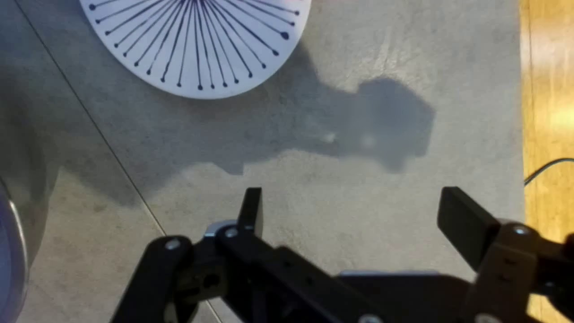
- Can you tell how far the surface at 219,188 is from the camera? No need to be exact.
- Around 0.20 meters.
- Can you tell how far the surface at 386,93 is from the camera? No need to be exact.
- Around 0.17 meters.
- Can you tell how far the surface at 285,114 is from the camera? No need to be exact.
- Around 0.18 meters.
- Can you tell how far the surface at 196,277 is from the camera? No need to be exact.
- Around 0.11 meters.
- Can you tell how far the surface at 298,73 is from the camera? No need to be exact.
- Around 0.17 meters.
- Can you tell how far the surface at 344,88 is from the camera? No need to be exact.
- Around 0.17 meters.
